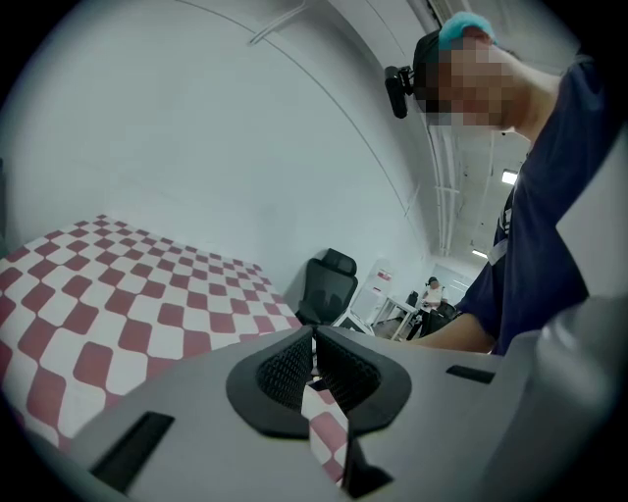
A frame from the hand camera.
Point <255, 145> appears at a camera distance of 69 cm.
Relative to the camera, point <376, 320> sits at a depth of 259 cm.
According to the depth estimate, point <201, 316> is 33 cm from the camera.
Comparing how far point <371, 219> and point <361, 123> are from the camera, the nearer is point <361, 123>.
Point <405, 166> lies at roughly 160 cm from the camera.
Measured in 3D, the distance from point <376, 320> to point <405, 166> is 264 cm.
